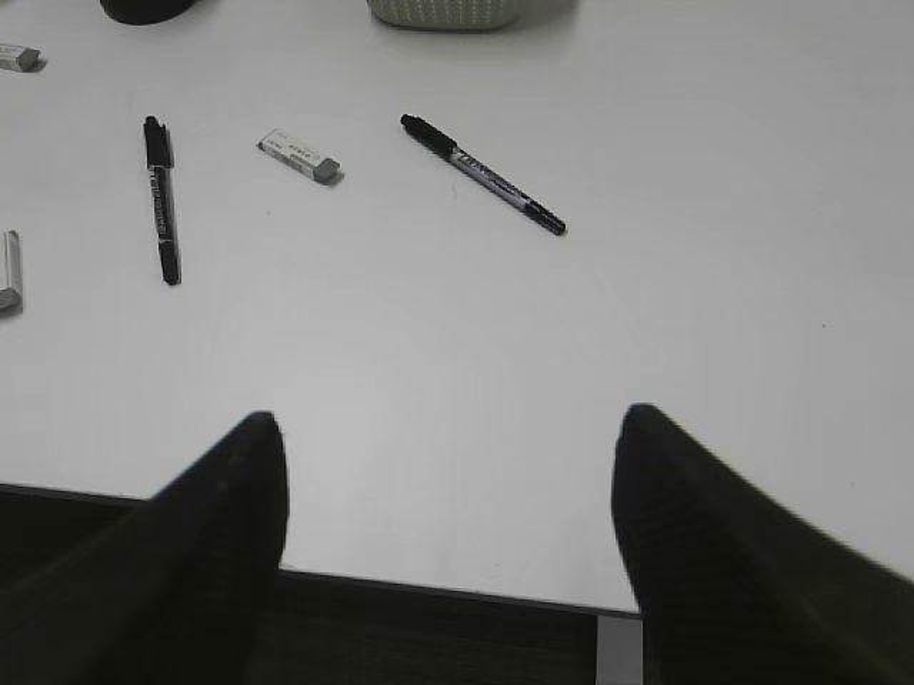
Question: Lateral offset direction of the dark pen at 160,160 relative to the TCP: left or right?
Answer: left

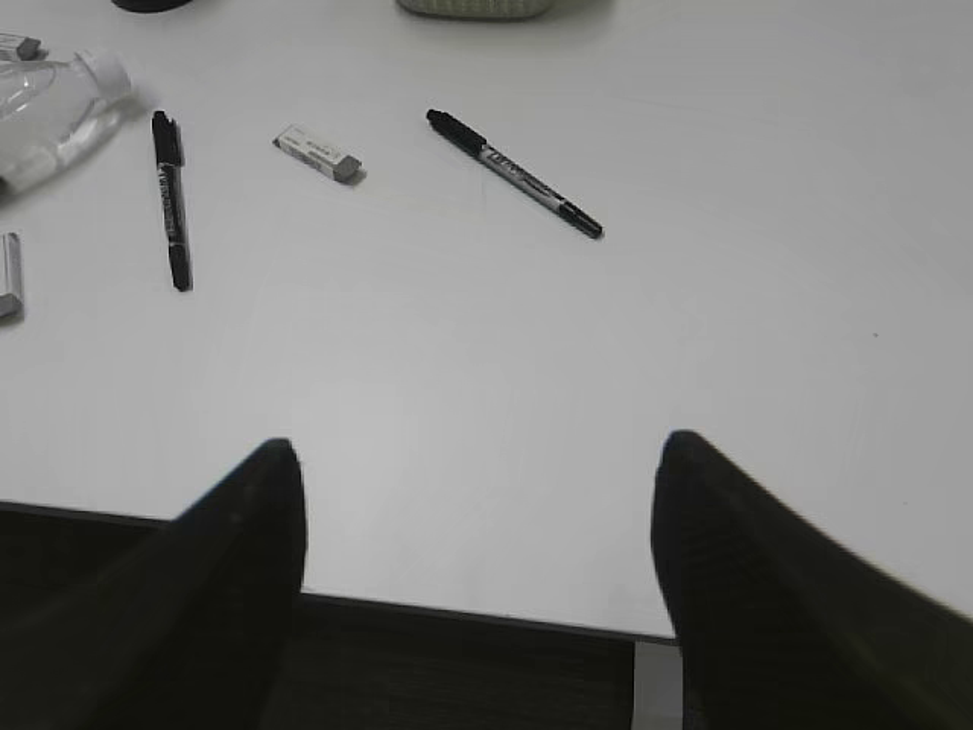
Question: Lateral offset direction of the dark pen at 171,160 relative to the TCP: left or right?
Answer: left

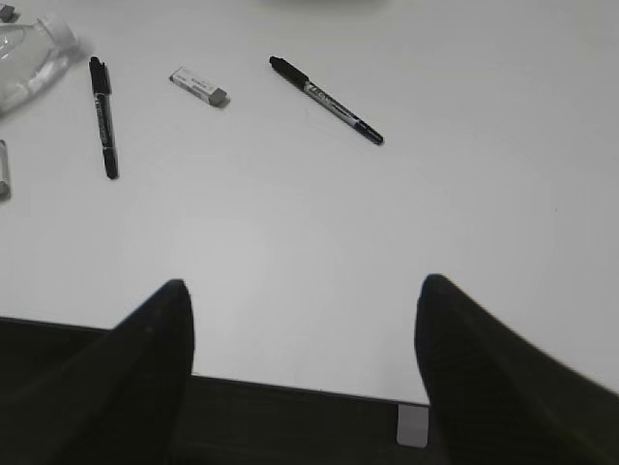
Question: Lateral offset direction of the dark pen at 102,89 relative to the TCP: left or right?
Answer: left

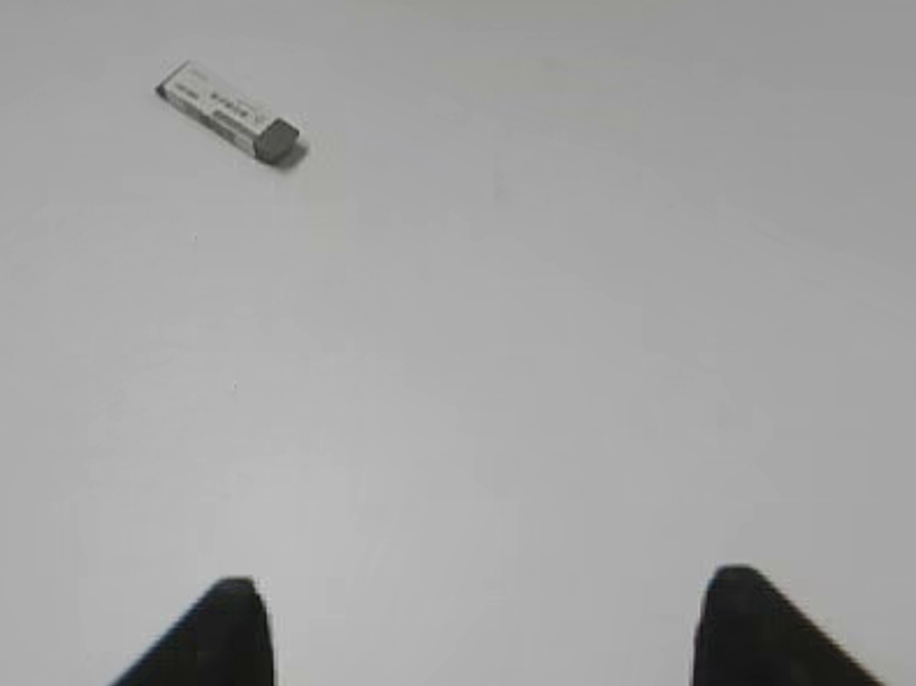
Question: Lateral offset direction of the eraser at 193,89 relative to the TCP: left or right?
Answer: left

